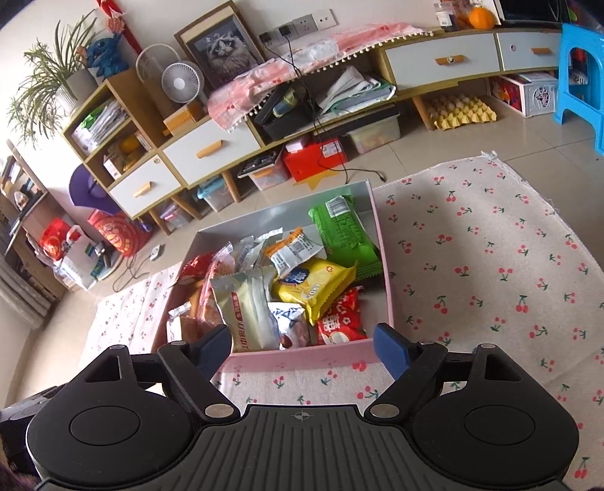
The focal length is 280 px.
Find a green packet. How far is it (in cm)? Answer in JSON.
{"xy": [344, 230], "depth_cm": 27.1}
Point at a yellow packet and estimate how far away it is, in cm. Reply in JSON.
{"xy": [313, 284], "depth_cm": 23.5}
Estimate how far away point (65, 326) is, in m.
1.411
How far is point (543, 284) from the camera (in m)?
0.180
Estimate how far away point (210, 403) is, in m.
0.059
